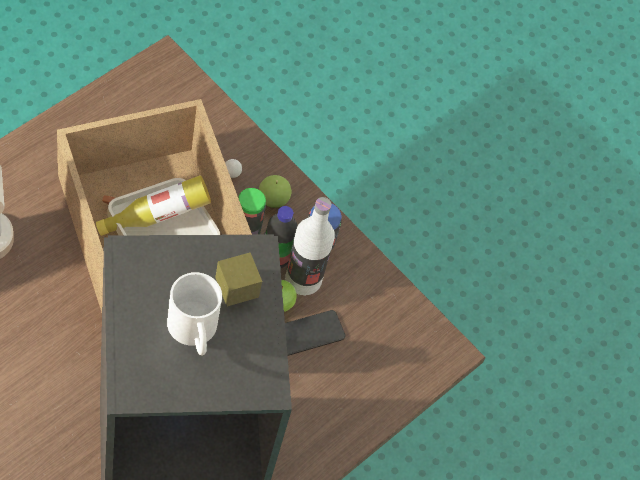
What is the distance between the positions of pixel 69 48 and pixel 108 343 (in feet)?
7.512

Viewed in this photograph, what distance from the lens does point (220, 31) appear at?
14.957ft

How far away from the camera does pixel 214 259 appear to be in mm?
2415

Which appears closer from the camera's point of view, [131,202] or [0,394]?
[0,394]

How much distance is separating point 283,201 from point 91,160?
0.405 m

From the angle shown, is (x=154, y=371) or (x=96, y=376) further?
(x=96, y=376)

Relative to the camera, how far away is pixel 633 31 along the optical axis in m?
4.773

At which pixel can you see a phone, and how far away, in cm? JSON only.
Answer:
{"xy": [313, 332], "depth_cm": 308.6}

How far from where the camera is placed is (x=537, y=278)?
4.284 m

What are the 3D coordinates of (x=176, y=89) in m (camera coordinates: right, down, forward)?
(-0.313, -0.328, 3.343)

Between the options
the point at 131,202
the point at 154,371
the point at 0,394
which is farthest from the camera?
the point at 131,202

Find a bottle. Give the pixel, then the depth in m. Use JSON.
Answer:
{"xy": [284, 232], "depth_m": 3.042}

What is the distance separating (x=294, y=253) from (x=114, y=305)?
730mm

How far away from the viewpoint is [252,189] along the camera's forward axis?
10.066ft

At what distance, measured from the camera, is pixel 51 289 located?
3.065 meters

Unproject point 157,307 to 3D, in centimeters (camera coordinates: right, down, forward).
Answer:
(-25.0, 10.4, 236.0)

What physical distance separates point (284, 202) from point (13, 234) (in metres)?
0.557

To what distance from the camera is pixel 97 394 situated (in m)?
2.967

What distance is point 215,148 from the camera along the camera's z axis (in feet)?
10.102
